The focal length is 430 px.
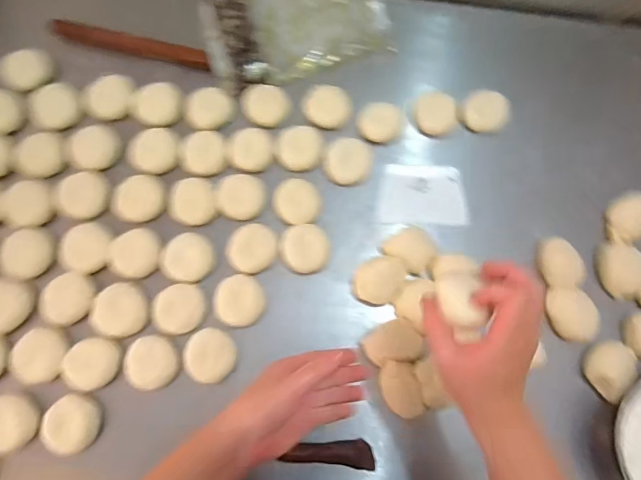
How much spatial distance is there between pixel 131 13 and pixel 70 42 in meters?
0.239

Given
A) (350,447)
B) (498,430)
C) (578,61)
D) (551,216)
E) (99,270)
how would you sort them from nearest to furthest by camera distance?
(498,430) < (350,447) < (99,270) < (551,216) < (578,61)

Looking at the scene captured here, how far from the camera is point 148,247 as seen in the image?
1.993 ft

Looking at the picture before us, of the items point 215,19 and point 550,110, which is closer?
point 215,19

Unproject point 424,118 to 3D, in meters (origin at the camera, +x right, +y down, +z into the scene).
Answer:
(0.158, -0.186, 0.660)

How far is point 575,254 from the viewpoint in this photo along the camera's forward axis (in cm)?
59.1

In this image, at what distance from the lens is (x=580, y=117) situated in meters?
0.797

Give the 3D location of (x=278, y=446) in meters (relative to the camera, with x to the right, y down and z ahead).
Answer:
(-0.038, 0.189, 0.397)

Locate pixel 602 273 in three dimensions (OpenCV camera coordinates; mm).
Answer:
(399, 47, 614)

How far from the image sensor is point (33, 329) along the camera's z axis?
57.8 centimetres

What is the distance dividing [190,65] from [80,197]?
0.283m

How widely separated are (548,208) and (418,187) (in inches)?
8.56

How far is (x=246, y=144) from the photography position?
641 millimetres

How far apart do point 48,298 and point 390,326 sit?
45.7 centimetres

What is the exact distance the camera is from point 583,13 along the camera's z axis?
2.342 ft

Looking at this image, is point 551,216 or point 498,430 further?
point 551,216

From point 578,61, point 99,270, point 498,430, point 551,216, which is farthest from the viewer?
point 578,61

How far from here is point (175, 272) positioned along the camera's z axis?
604mm

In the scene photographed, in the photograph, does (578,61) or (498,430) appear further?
(578,61)

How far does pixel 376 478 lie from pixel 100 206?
20.94 inches

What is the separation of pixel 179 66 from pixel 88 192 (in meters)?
0.257

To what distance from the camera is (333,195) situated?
0.638 meters

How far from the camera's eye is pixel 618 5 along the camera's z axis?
68.9 centimetres
